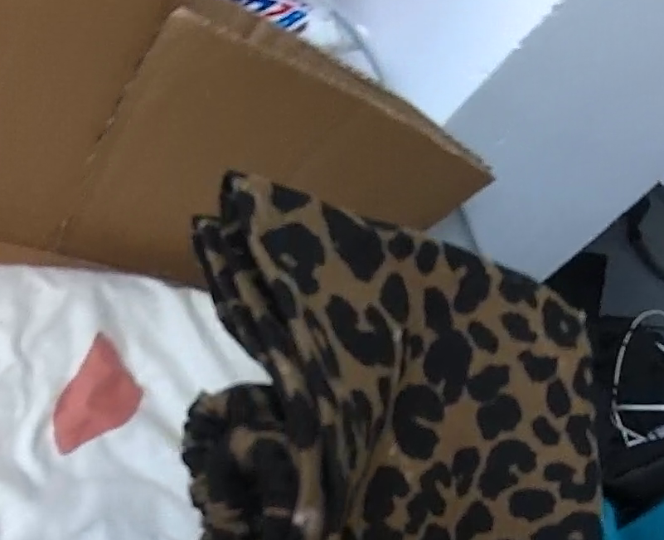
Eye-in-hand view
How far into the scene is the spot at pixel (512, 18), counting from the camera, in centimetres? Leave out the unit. 38.9
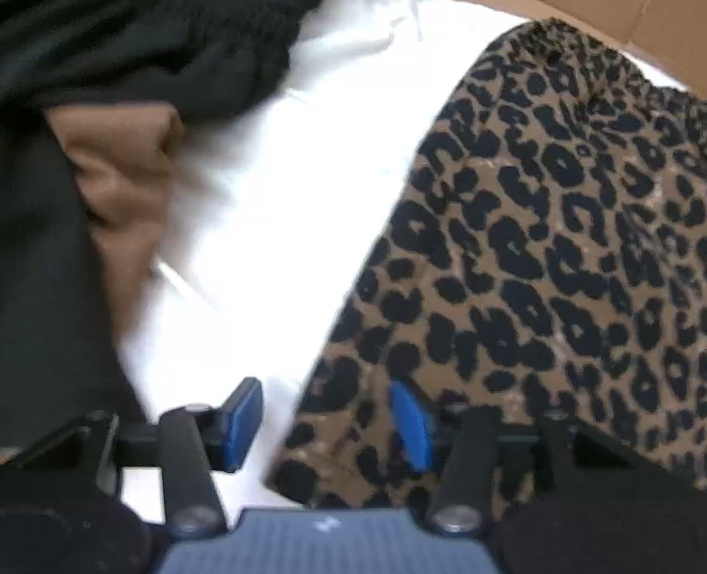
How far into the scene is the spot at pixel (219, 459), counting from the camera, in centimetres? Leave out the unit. 9.6
